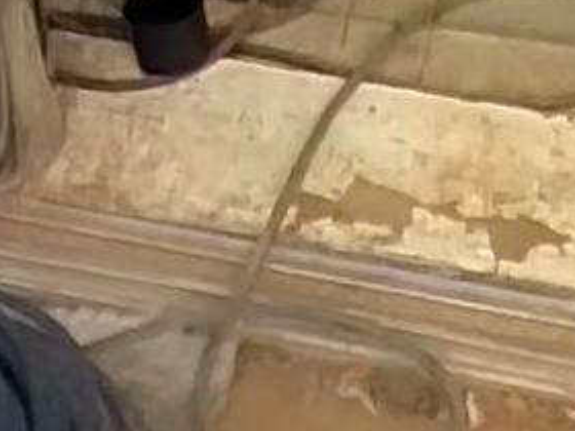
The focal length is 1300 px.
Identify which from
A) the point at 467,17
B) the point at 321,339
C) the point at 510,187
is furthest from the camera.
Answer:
the point at 467,17

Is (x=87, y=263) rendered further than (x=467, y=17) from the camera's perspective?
No

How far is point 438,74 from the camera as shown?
1050mm

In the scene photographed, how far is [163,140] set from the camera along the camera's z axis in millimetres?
982

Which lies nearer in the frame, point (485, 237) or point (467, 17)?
point (485, 237)

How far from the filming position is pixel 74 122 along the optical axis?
0.999m

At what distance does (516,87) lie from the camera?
103.0 centimetres

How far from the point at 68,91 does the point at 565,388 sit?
1.454ft

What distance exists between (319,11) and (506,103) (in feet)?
0.590

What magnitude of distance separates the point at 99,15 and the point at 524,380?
1.586ft

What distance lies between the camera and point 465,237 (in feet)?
3.000

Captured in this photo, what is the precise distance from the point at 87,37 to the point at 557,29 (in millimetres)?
383

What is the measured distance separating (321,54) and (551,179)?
8.70 inches

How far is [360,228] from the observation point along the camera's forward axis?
91.8cm

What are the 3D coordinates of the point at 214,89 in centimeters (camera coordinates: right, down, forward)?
(-5.7, -9.9, 101.5)

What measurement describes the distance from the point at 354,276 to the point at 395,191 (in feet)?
0.323

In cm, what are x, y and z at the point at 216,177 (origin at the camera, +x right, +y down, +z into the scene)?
(-5.2, -2.8, 95.3)

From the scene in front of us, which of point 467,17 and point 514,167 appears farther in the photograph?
point 467,17

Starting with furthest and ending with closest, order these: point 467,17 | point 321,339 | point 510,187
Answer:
1. point 467,17
2. point 510,187
3. point 321,339

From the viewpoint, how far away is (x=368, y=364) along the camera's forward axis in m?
0.831

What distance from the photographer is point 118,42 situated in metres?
1.048

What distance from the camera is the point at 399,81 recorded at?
3.437 ft

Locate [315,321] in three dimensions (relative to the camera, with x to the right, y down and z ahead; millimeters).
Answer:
(18, 68, 845)
